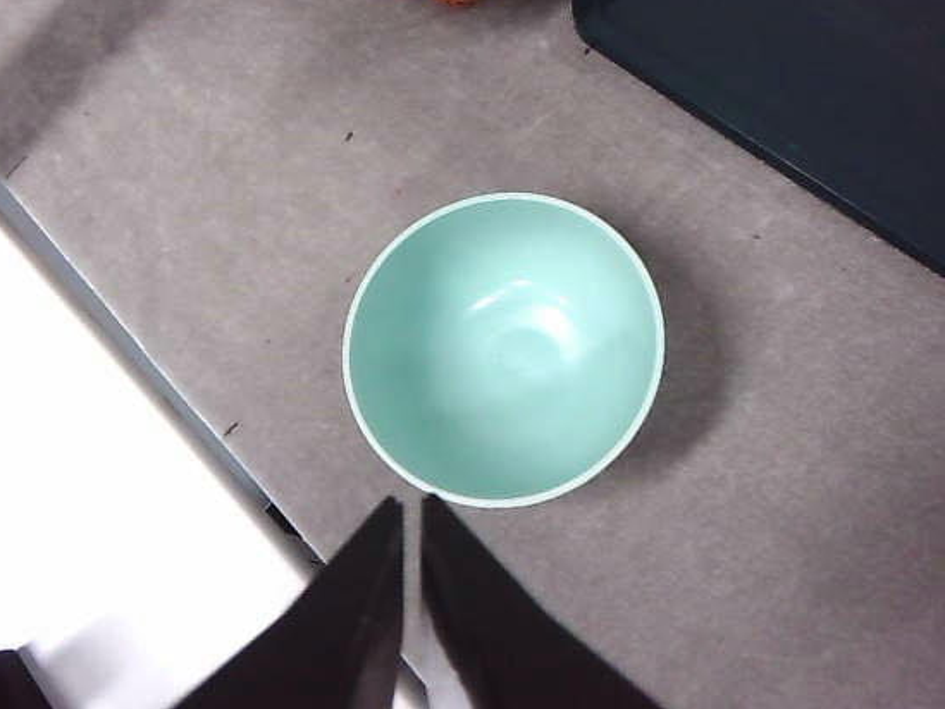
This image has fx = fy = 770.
Q: The teal bowl — how wide is it in reality?
Options: 12.2 centimeters | 19.0 centimeters | 29.5 centimeters
A: 12.2 centimeters
Q: If you measured straight from the dark tray seen at (794, 35) to the teal bowl seen at (506, 332) with a ruler, what would you get?
Options: 17.7 centimeters | 10.9 centimeters
A: 17.7 centimeters
Q: Say the depth of the teal bowl.
Options: 16.3 centimeters | 33.9 centimeters | 7.8 centimeters
A: 33.9 centimeters
